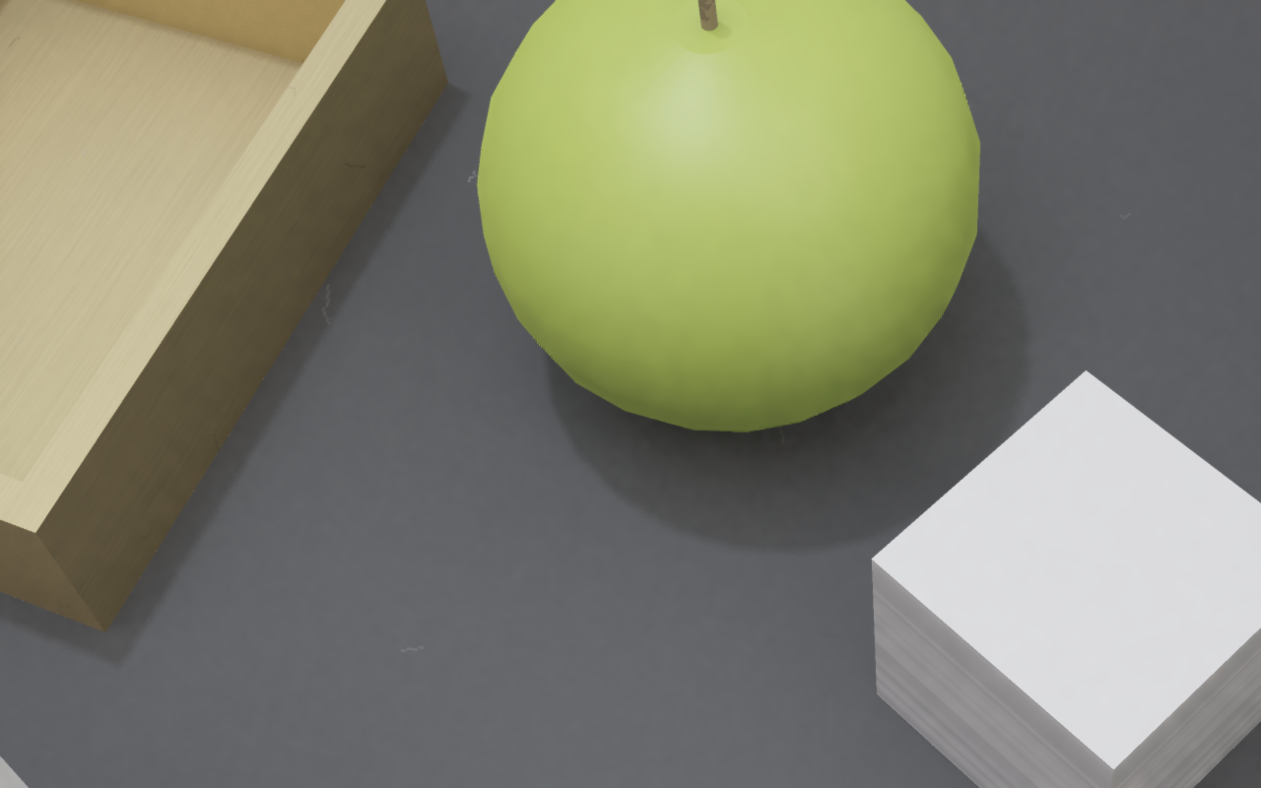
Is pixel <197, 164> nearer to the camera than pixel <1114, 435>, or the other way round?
Pixel <1114, 435>
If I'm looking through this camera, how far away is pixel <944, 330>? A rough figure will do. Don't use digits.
Thirty-six centimetres
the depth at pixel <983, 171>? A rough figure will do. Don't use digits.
Thirty-eight centimetres
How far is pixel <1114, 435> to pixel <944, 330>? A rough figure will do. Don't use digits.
Seven centimetres
